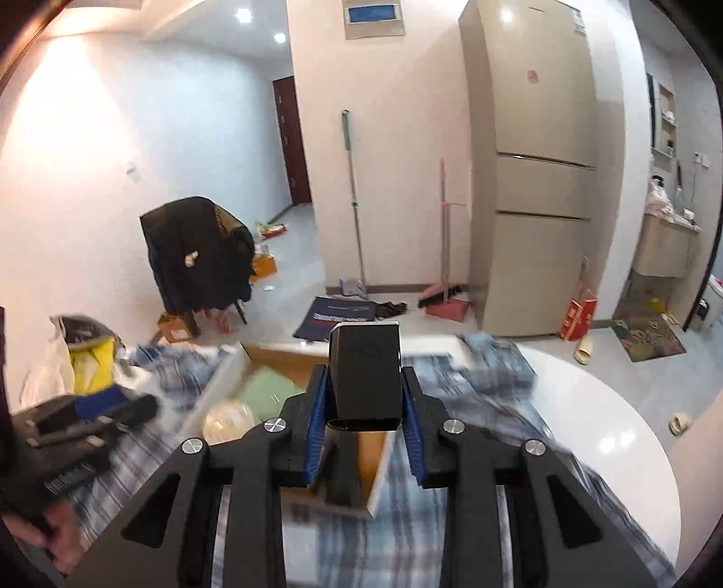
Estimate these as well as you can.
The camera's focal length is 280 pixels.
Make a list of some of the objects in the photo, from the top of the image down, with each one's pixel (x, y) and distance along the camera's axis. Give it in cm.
1. black jacket: [201, 256], 128.7 cm
2. mop: [347, 286], 185.8 cm
3. mop: [438, 300], 161.1 cm
4. pink dustpan: [454, 309], 156.2 cm
5. dark floor mat: [324, 313], 175.1 cm
6. red box: [579, 315], 117.8 cm
7. green object: [265, 392], 35.3 cm
8. open cardboard box: [375, 448], 24.7 cm

